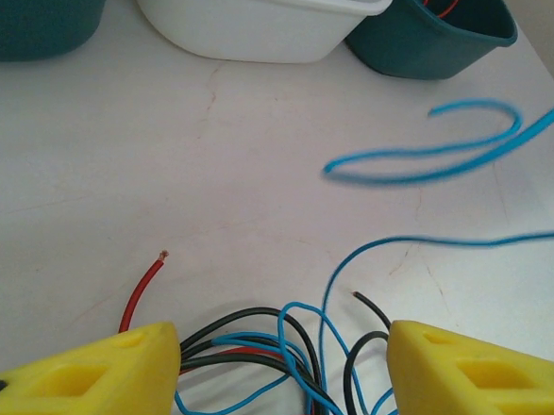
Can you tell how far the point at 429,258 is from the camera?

Around 24.8 cm.

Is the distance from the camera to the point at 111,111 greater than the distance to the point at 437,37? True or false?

False

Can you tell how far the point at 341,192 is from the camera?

It's 23.2 cm away.

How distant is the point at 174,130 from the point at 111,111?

~3.1 cm

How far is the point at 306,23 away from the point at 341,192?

Around 10.1 cm.

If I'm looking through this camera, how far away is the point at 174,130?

That's 19.2 cm.

